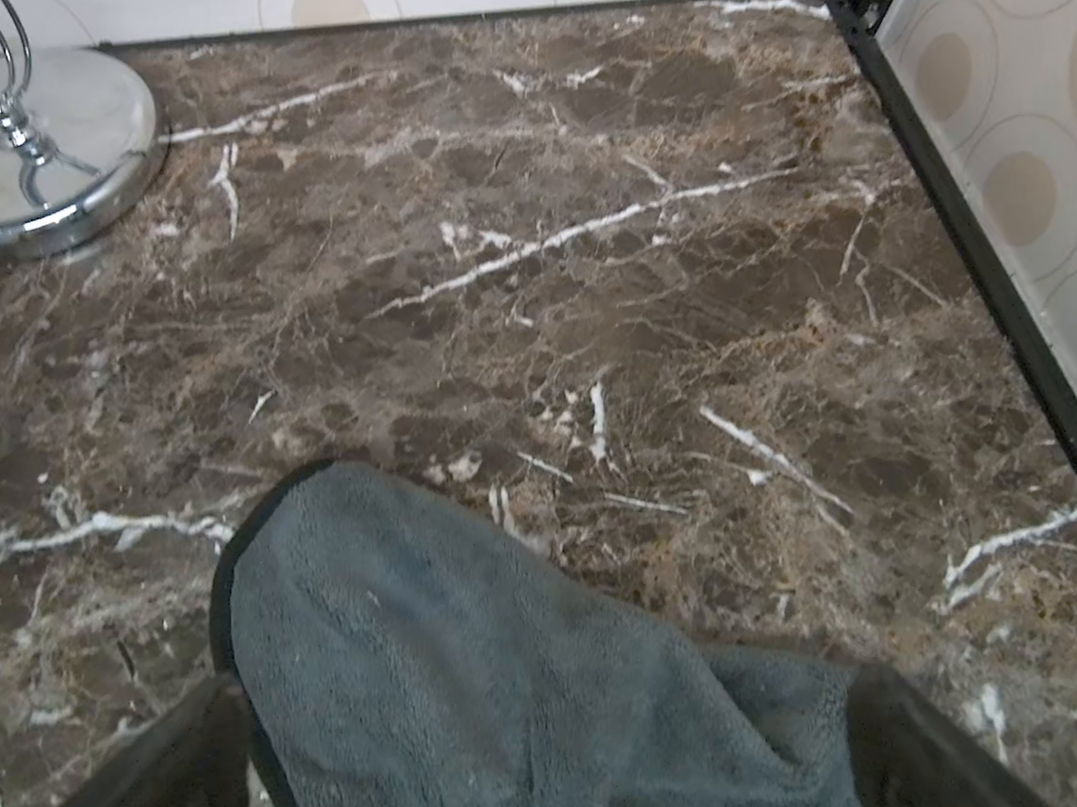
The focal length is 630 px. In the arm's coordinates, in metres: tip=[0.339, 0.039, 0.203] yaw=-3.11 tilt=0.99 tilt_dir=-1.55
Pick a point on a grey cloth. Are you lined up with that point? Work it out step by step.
Grey cloth: at (522, 752)
Where the gripper would land, going straight down: (544, 724)
Error right in the image ≈ -0.008 m
Error up in the image ≈ -0.009 m
Image right, in the arm's axes = (cos(yaw), sin(yaw)) = (cos(-3.11), sin(-3.11)) = (-1.000, -0.032)
Image up, in the arm's axes = (-sin(yaw), cos(yaw)) = (0.032, -1.000)
Move = error right × image right + error up × image up = -0.008 × (-1.000, -0.032) + (-0.009) × (0.032, -1.000) = (0.008, 0.009) m
New position = tip + move = (0.339, 0.039) + (0.008, 0.009) = (0.347, 0.048) m
Distance to move = √(0.008² + 0.009²) = 0.012 m
Lined up (within 0.02 m)? 0.012 < 0.02, so yes
